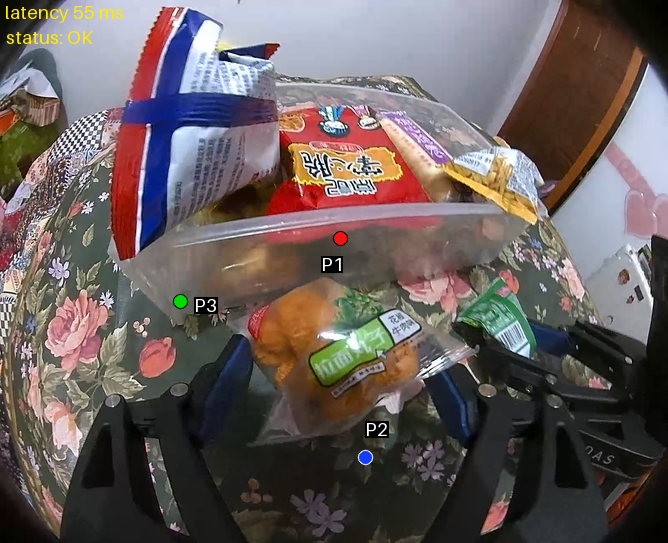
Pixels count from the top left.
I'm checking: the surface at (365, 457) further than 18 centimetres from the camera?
No
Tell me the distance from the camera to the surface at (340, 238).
I'd say 10.2 centimetres.
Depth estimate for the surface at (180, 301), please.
Roughly 11.0 centimetres.
